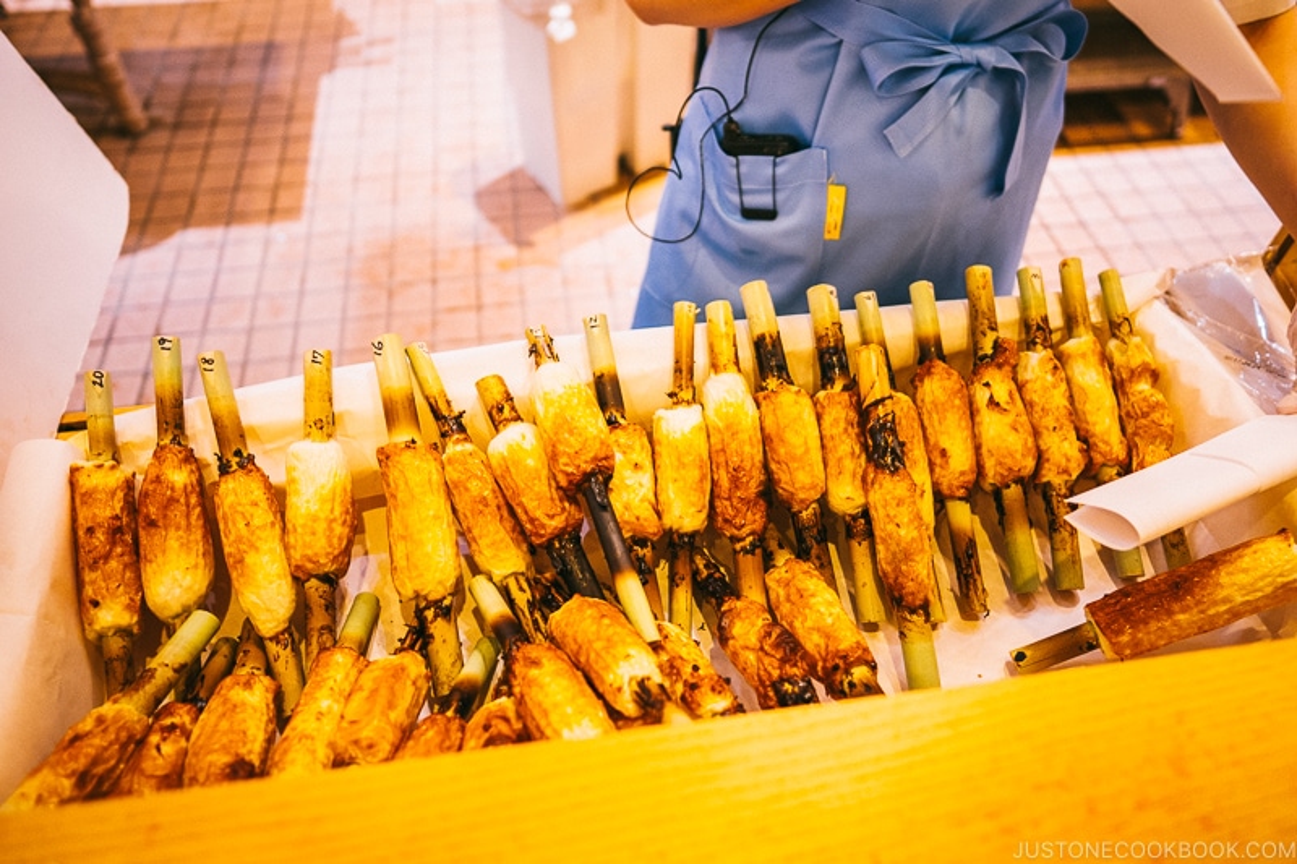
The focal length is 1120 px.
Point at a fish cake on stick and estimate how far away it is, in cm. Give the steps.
Pixel: (253, 534)
Opposite edges: (208, 352), (289, 712)
Apparent size = √((289 − 208)² + (712 − 352)²) = 369 px
True size ≈ 19.5 cm
Distance from the camera = focal length × true size / apparent size = 1120 × 19.5 / 369 = 59.2 cm
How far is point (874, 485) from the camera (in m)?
0.62
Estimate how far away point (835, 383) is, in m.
0.67
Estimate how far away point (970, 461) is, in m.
0.64
